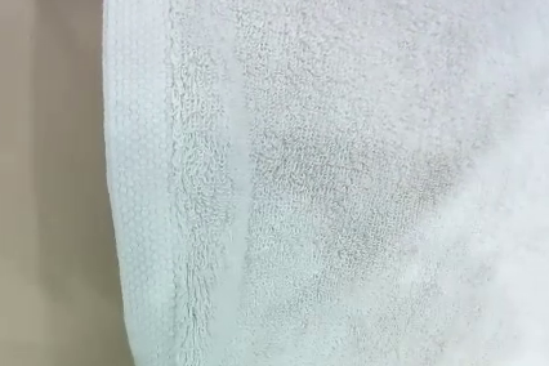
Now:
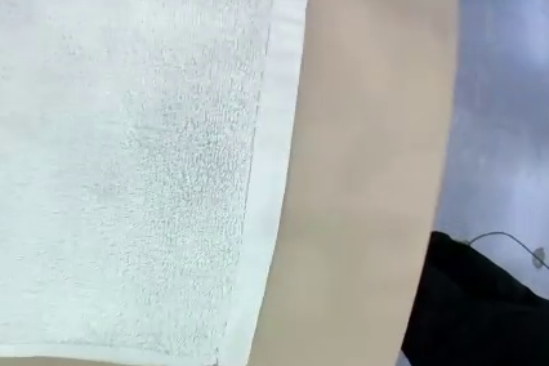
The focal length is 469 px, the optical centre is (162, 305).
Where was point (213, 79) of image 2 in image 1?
out of view
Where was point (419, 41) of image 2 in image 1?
out of view
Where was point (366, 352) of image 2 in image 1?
out of view
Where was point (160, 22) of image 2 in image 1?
out of view
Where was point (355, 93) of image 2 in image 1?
out of view
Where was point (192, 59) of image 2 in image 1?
out of view
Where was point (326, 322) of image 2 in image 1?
out of view
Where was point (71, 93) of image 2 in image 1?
out of view
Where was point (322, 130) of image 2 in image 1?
out of view
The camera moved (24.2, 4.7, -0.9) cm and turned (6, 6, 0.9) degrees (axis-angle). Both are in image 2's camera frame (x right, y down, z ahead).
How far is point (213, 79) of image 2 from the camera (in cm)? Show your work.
In image 1: out of view, so can't triangulate
Depth ≈ 19.6 cm
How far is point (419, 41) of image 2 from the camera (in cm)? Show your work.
In image 1: out of view, so can't triangulate
Depth ≈ 19.6 cm
